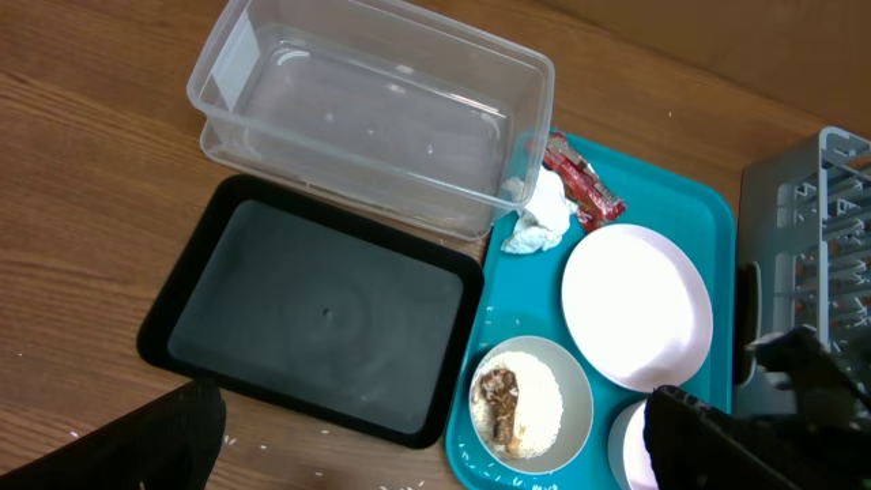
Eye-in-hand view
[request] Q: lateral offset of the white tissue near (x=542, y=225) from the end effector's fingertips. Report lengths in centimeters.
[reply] right: 11.5
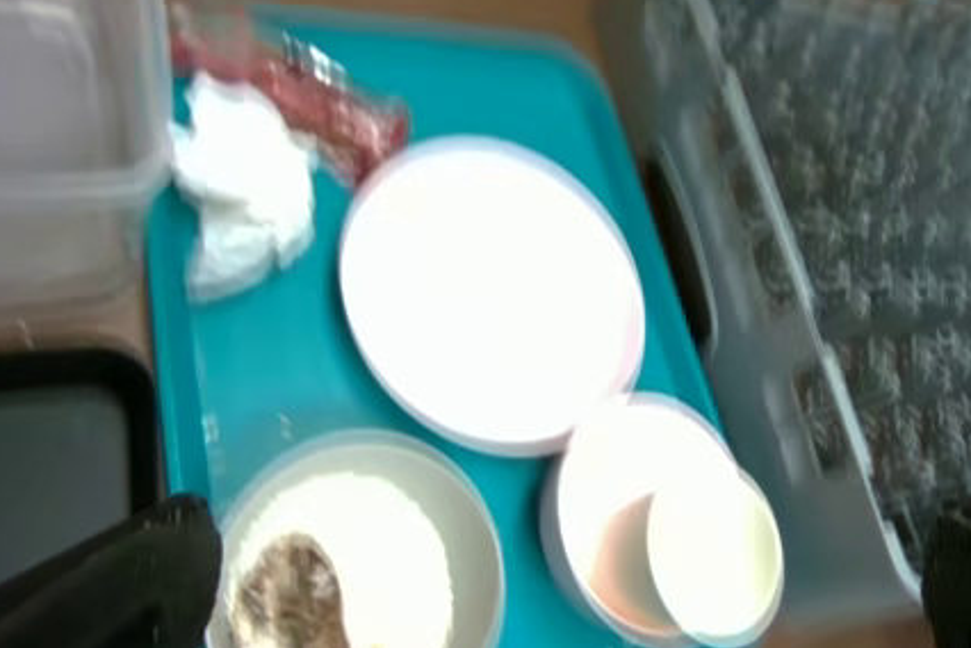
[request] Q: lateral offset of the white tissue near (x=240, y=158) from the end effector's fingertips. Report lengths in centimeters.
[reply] left: 16.4
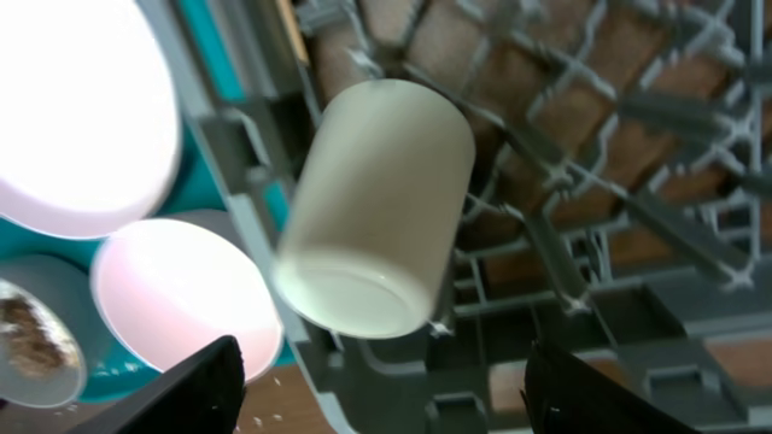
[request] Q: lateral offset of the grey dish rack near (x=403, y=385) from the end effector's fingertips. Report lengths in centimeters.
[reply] right: 1.0
